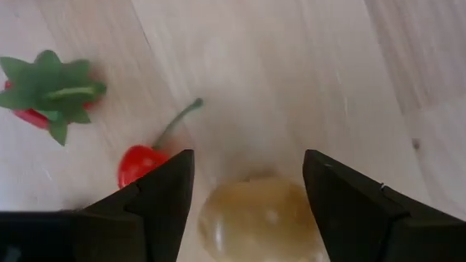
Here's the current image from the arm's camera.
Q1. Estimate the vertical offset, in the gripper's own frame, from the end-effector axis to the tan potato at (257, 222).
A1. 28 mm down

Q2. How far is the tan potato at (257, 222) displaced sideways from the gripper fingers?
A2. 4 mm to the right

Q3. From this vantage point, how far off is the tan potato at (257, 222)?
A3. 117 mm

